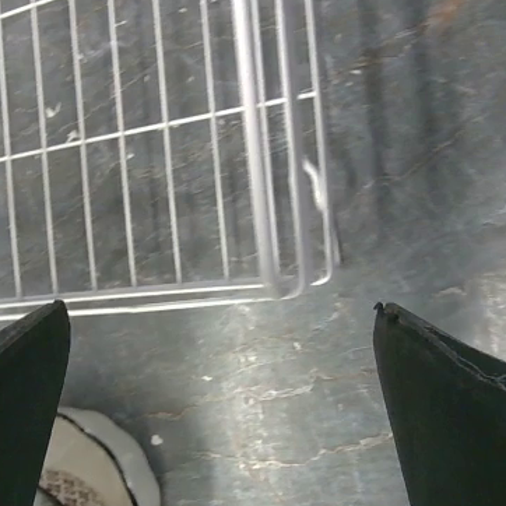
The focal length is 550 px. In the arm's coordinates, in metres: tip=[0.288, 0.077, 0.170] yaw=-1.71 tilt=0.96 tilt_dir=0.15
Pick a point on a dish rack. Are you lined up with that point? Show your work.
Dish rack: at (76, 118)
Going straight down, the gripper lands at: (334, 294)
Error right in the picture ≈ -0.167 m
Error up in the picture ≈ 0.113 m
Picture right, in the arm's axes = (cos(yaw), sin(yaw)) = (cos(-1.71), sin(-1.71)) = (-0.139, -0.990)
Picture up, in the arm's axes = (-sin(yaw), cos(yaw)) = (0.990, -0.139)
Move = error right * picture right + error up * picture up = -0.167 * (-0.139, -0.990) + 0.113 * (0.990, -0.139) = (0.135, 0.150) m
New position = tip + move = (0.288, 0.077) + (0.135, 0.150) = (0.423, 0.227) m
Distance to move = sqrt(0.135^2 + 0.150^2) = 0.202 m
Lined up (within 0.02 m)? 0.202 >= 0.02, so no
